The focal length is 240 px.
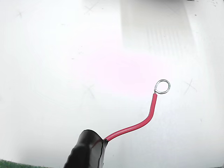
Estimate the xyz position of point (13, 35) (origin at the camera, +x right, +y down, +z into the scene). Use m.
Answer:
(-0.142, -0.067, 0.292)

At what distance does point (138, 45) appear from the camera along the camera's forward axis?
0.280m

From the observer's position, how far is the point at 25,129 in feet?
0.772

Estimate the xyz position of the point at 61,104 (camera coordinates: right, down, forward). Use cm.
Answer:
(-6.0, 2.0, 24.8)

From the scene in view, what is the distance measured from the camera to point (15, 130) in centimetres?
23.5

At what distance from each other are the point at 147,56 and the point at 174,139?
9.9cm

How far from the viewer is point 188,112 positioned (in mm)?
244

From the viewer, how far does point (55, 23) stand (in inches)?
11.79

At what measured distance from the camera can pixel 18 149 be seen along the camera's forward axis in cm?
22.5

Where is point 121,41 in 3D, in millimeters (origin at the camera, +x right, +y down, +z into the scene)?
(3, -52, 283)

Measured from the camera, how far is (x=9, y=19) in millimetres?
307

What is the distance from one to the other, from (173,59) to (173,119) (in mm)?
71

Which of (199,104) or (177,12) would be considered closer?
(199,104)

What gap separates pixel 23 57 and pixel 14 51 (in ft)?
0.062

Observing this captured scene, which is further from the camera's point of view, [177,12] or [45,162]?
[177,12]

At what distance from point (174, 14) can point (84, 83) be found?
152mm

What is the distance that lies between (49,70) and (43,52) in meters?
0.028

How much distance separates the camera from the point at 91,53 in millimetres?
275

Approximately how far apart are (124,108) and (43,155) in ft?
0.319

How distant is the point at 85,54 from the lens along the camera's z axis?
0.275m
